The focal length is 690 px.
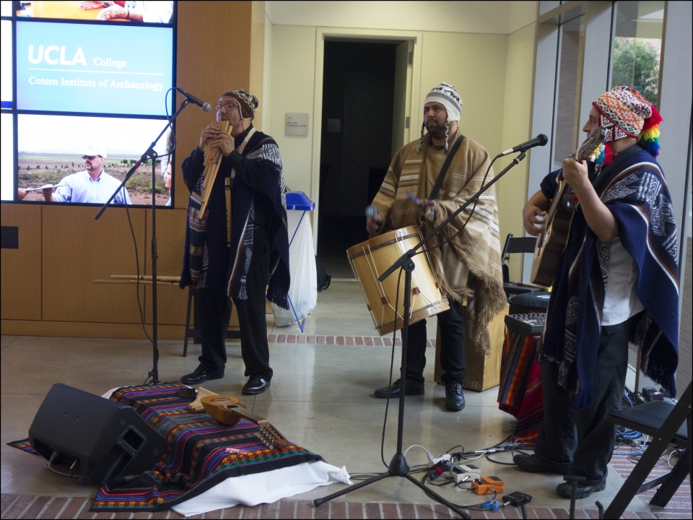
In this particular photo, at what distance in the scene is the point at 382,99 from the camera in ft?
38.8

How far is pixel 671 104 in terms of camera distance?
11.9 feet

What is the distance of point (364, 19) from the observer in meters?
7.22

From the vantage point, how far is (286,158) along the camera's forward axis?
7.37 m

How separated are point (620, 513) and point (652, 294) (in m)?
0.77

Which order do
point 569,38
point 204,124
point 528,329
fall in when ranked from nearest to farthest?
point 528,329 → point 204,124 → point 569,38

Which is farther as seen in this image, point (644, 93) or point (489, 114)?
point (489, 114)

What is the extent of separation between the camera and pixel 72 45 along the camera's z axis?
4586 mm

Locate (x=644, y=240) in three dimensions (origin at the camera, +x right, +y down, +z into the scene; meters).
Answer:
(1.07, -0.07, 2.47)

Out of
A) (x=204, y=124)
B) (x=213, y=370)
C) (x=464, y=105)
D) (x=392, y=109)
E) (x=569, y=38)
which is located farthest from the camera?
(x=392, y=109)

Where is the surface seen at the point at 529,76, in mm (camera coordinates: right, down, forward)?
(1751, -1751, 6598)

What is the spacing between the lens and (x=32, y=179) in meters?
4.73

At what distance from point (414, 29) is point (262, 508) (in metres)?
5.85

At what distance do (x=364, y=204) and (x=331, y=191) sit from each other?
608 millimetres

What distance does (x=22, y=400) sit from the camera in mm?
2992

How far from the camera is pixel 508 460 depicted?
304 cm

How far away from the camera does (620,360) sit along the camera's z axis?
2639 millimetres

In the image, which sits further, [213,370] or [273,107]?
[273,107]

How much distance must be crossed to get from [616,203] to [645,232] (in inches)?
5.7

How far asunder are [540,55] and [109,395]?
4934 millimetres

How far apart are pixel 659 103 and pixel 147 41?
322cm

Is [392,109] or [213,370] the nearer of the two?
[213,370]

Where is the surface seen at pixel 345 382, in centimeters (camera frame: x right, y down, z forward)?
(-1, 72, 408)
